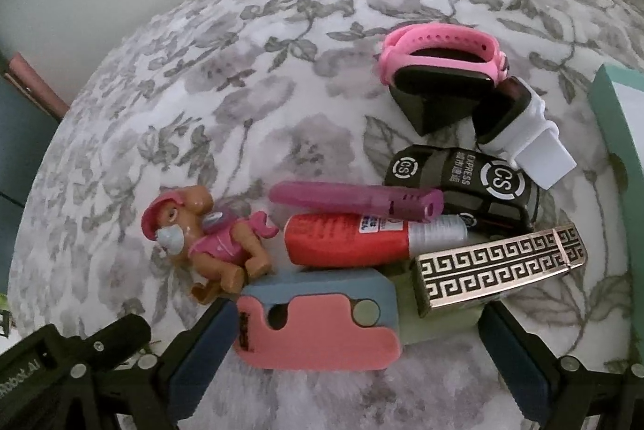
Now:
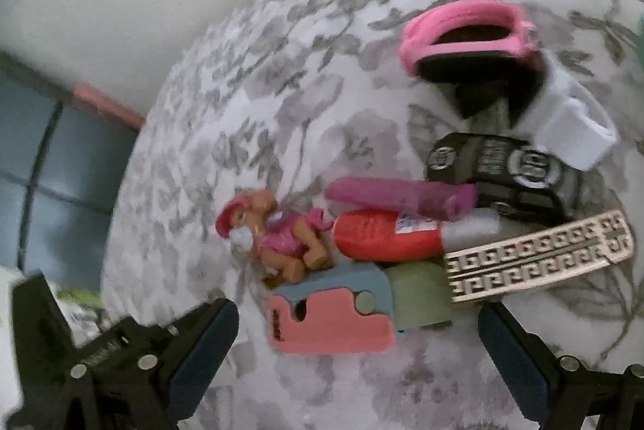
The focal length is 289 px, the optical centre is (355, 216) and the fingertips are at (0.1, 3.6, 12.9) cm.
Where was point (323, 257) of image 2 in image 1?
[267, 266]
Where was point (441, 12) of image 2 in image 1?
[421, 29]
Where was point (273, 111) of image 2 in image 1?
[212, 107]
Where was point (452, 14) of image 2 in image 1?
[430, 33]
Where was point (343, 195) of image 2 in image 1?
[293, 197]
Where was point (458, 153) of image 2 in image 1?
[421, 164]
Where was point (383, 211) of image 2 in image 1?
[341, 213]
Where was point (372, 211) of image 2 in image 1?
[328, 214]
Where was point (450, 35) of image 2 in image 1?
[424, 52]
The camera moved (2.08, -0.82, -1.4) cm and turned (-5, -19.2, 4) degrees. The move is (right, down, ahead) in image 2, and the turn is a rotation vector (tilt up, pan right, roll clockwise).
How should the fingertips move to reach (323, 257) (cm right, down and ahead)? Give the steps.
Same point in image 1: (267, 266)
Lens distortion: small
With the camera's turn undone = (267, 266) rotated by (5, 19.2, -4) degrees = (369, 241)
Shift in x = 369 - 323 = 46 px
Pixels from centre = 369 - 355 = 14 px
Depth = (focal length · move right - pixels from centre · move ahead) / shift = (289 · 2.08 - 14 · (-1.4)) / 46 = (601.12 - (-19.6)) / 46 = 620.72 / 46 = 13.5 cm
Right of the camera = (x - centre x) · depth / focal length = (323 - 355) · 13.5 / 289 = -1.5 cm
Down from the camera = (y - centre y) · depth / focal length = (257 - 216) · 13.5 / 289 = 1.9 cm
Offset = (right, down, depth) - fingertips = (-1.5, 1.9, 13.5) - (0.1, 3.6, 12.9) = (-1.6, -1.7, 0.6) cm
Between the fingers? maybe
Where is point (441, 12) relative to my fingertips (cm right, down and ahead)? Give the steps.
Same point in image 1: (421, 29)
Lens distortion: too large to triangulate
Estimated depth ≈ 10.9 cm
Right of the camera ≈ 4.1 cm
Down from the camera ≈ -9.8 cm
Offset = (right, down, depth) - fingertips = (4.1, -9.8, 10.9) - (0.1, 3.6, 12.9) = (4.0, -13.4, -2.0) cm
Between the fingers? no
